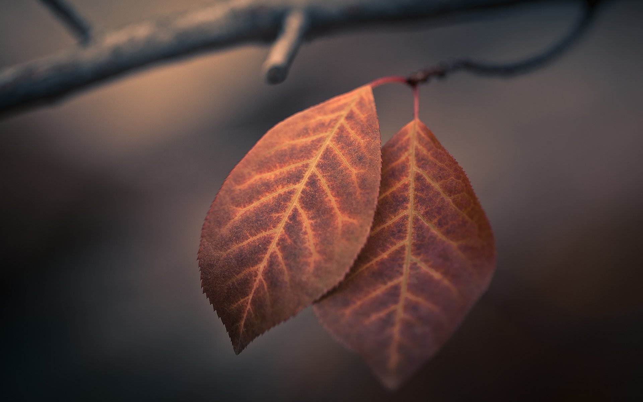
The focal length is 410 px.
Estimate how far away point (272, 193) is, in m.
0.081
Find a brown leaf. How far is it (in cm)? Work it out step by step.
Location: (413, 260)
Edges: (380, 379), (442, 148)
Span in pixels = √((442 - 380)² + (379 - 148)²) = 239 px
Physical span ≈ 4.3 cm
Depth = focal length × physical span / span in pixels = 410 × 4.3 / 239 = 7.4 cm
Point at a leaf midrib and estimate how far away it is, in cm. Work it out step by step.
Location: (290, 209)
Edges: (236, 346), (358, 91)
Span in pixels = √((358 - 236)² + (346 - 91)²) = 283 px
Physical span ≈ 5.5 cm
Depth = focal length × physical span / span in pixels = 410 × 5.5 / 283 = 8.0 cm
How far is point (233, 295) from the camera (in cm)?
7.5
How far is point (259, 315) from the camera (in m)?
0.073
